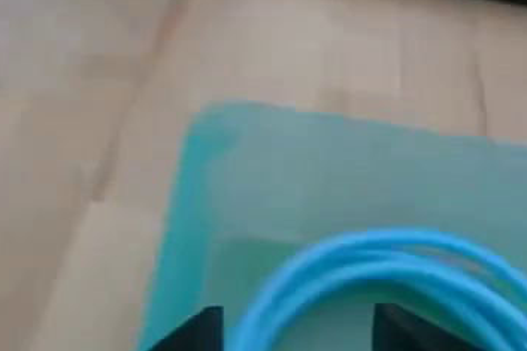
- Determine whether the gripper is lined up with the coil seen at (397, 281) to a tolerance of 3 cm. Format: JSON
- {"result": false}
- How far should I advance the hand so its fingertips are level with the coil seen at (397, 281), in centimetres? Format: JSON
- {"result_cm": 7.7}
